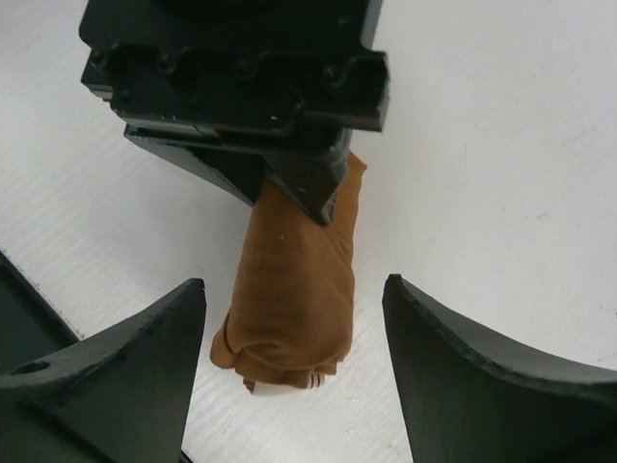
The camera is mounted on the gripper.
Depth reading at pixel (195,286)?
[A] 0.133 m
[B] 0.066 m
[C] 0.046 m
[D] 0.094 m
A
Depth reading at pixel (231,264)?
[A] 0.203 m
[B] 0.790 m
[C] 0.401 m
[D] 0.103 m
A
Depth reading at pixel (254,282)?
[A] 0.643 m
[B] 0.154 m
[C] 0.315 m
[D] 0.075 m
B
Depth reading at pixel (607,356)?
[A] 0.247 m
[B] 0.148 m
A
Depth reading at pixel (438,52)?
[A] 0.110 m
[B] 0.056 m
[C] 0.217 m
[D] 0.430 m
C
Depth reading at pixel (151,401)?
[A] 0.195 m
[B] 0.405 m
[C] 0.841 m
[D] 0.094 m
D
how far pixel (438,52) from pixel (231,264)
[A] 0.303 m
[B] 0.606 m
[C] 0.152 m
C
